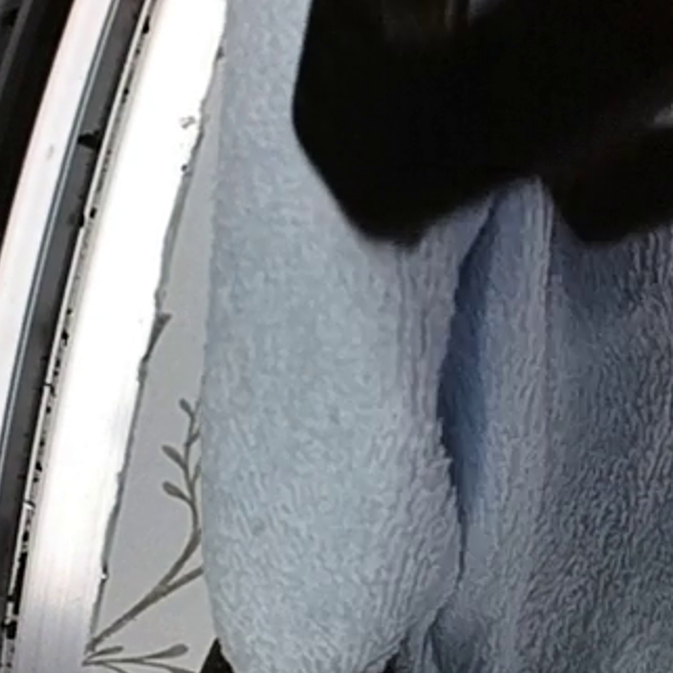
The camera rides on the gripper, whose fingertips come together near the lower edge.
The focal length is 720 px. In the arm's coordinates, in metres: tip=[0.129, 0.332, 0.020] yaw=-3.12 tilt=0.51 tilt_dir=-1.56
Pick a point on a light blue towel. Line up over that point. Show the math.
Light blue towel: at (627, 489)
Spot straight below the gripper: (297, 625)
Offset right in the picture ≈ 0.055 m
Offset up in the picture ≈ 0.020 m
Picture right, in the arm's axes = (cos(yaw), sin(yaw)) = (cos(-3.12), sin(-3.12)) = (-1.000, -0.022)
Picture up, in the arm's axes = (-sin(yaw), cos(yaw)) = (0.022, -1.000)
Move = offset right × picture right + offset up × picture up = 0.055 × (-1.000, -0.022) + 0.020 × (0.022, -1.000) = (-0.055, -0.021) m
Goal = tip + move = (0.129, 0.332) + (-0.055, -0.021) = (0.074, 0.311) m
Length of the move = √((-0.055)² + (-0.021)²) = 0.059 m
Lined up to begin with (within 0.02 m)? 0.059 ≥ 0.02, so no
